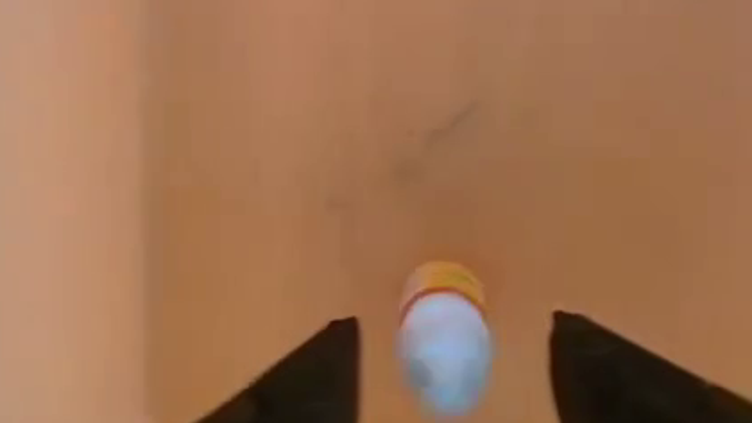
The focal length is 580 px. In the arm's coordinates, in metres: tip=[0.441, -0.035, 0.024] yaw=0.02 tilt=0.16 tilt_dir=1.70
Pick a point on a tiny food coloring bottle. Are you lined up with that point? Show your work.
Tiny food coloring bottle: pixel (443, 352)
Where the gripper would land: (450, 329)
Gap right in the image ~ -0.003 m
Gap up in the image ~ 0.001 m
Image right, in the arm's axes = (cos(yaw), sin(yaw)) = (cos(0.02), sin(0.02)) = (1.000, 0.020)
Image up, in the arm's axes = (-sin(yaw), cos(yaw)) = (-0.020, 1.000)
Move = gap right * image right + gap up * image up = -0.003 * (1.000, 0.020) + 0.001 * (-0.020, 1.000) = (-0.003, 0.001) m
Target = tip + move = (0.441, -0.035) + (-0.003, 0.001) = (0.438, -0.034) m
Distance to move = sqrt((-0.003)**2 + 0.001**2) = 0.003 m
Lined up (within 0.02 m)? 0.003 < 0.02, so yes
